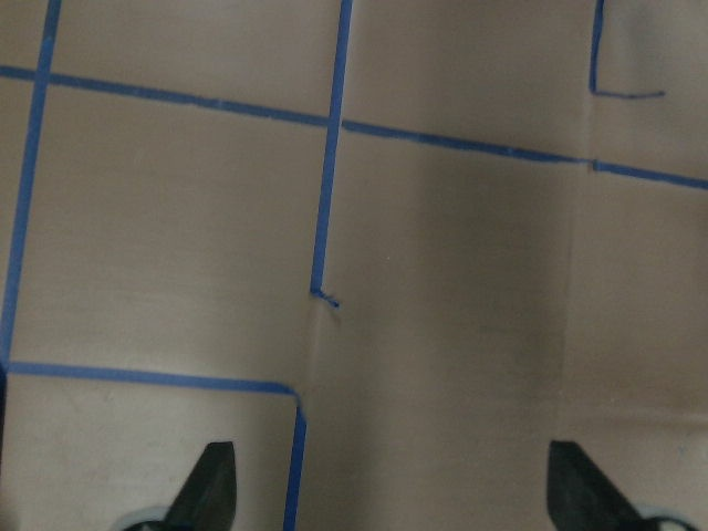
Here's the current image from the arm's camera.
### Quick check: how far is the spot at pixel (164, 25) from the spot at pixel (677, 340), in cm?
55.7

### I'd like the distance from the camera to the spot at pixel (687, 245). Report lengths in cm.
50.9

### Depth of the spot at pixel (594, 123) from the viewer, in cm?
49.7

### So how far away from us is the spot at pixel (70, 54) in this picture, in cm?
42.2

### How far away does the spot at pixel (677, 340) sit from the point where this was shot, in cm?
50.3

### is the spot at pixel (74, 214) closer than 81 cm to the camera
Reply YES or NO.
YES

